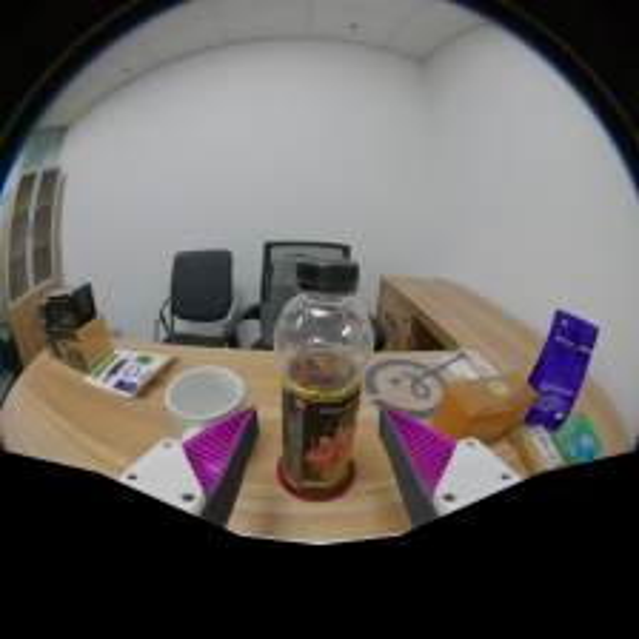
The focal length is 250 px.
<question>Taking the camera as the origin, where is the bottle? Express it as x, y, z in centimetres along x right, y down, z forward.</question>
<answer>[0.2, 1.2, 14.7]</answer>
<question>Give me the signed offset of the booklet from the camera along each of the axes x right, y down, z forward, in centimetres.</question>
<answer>[-37.3, 10.8, 34.9]</answer>
